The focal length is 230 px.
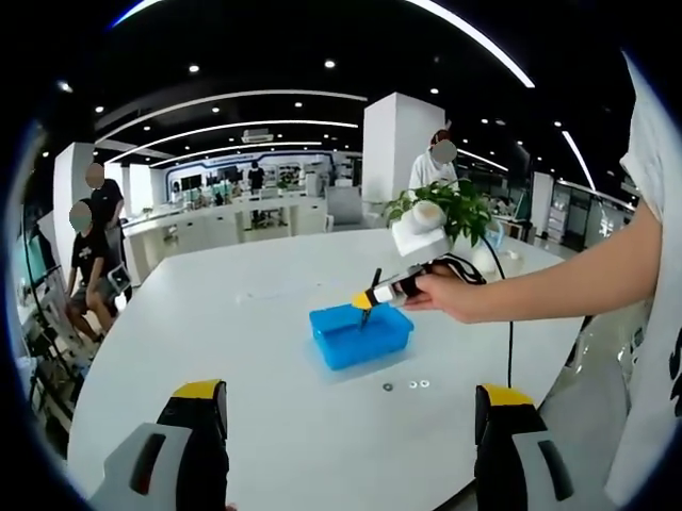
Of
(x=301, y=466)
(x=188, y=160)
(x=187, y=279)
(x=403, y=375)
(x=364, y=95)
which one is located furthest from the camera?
(x=188, y=160)

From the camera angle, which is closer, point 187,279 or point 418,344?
point 418,344

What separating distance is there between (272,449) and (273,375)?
0.460ft

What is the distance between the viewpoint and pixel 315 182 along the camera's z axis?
9.723 ft

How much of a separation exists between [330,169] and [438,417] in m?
5.59

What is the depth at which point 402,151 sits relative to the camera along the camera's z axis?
113.56 inches

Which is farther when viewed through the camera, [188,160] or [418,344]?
[188,160]

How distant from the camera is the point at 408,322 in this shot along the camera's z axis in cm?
41.0

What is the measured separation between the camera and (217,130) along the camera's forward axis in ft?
11.01

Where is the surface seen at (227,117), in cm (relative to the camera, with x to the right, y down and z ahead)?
(-243.5, -306.5, 301.5)

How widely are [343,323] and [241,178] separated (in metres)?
5.14

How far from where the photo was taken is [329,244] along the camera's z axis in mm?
999

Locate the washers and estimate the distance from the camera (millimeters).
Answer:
(410, 384), 332 millimeters

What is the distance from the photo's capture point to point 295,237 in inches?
42.95

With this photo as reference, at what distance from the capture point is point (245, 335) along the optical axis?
0.42 meters

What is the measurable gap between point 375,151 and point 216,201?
3.32m

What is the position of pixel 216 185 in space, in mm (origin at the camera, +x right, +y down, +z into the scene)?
(-2977, -1973, 3945)

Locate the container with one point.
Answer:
(360, 335)

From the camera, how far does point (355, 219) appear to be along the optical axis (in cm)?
266.2

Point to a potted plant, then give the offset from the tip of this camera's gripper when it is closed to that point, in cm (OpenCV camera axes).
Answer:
(453, 208), offset (32.4, -28.4, 55.1)
